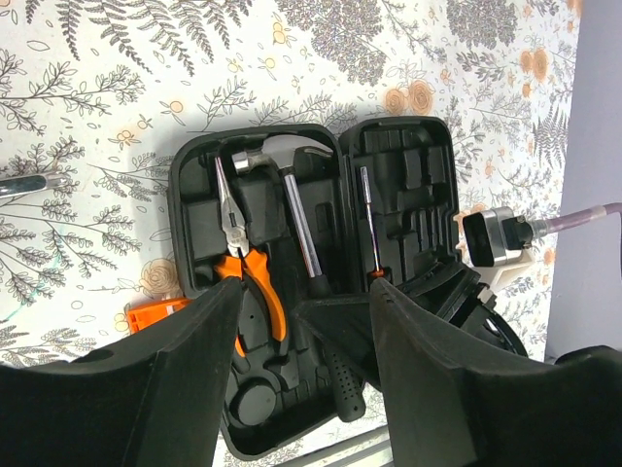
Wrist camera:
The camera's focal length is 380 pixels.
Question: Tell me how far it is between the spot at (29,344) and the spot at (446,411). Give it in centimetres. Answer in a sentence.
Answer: The spot at (29,344) and the spot at (446,411) are 26.0 centimetres apart.

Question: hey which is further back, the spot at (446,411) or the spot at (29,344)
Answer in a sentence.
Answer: From the camera's viewpoint, the farther of the spot at (446,411) and the spot at (29,344) is the spot at (29,344).

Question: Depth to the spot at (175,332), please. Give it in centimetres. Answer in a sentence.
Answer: From where the picture was taken, the spot at (175,332) is about 9.1 centimetres away.

